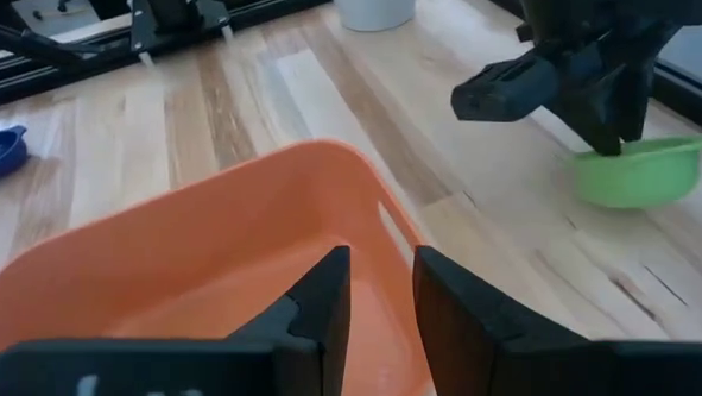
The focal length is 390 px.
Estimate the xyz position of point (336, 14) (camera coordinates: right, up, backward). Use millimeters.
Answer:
(-19, 243, -511)

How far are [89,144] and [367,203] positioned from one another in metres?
0.33

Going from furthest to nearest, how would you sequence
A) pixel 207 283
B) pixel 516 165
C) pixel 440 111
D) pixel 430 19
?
pixel 430 19 > pixel 440 111 > pixel 516 165 > pixel 207 283

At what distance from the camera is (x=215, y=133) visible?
0.38 m

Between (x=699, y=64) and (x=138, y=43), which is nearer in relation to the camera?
(x=699, y=64)

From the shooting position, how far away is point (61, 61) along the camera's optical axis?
0.47m

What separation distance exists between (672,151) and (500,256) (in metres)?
0.11

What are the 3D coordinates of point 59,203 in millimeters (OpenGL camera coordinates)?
(-261, -5, -339)

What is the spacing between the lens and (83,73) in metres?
0.48

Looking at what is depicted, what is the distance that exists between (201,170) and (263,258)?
0.427 ft

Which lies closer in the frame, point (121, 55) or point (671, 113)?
point (671, 113)

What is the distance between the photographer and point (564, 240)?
0.813 feet

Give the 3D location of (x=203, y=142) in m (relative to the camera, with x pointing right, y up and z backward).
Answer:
(-0.142, 0.054, -0.370)

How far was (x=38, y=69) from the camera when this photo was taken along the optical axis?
18.89 inches

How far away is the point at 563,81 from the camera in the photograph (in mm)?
220

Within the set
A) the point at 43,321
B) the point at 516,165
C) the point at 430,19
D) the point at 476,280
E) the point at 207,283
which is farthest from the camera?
the point at 430,19

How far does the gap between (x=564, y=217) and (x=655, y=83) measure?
0.17 metres

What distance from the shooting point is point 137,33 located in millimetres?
495

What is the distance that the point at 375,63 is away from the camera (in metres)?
0.42

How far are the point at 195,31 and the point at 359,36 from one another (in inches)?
8.30

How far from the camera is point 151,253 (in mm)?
225

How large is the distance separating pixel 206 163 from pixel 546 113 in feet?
0.99
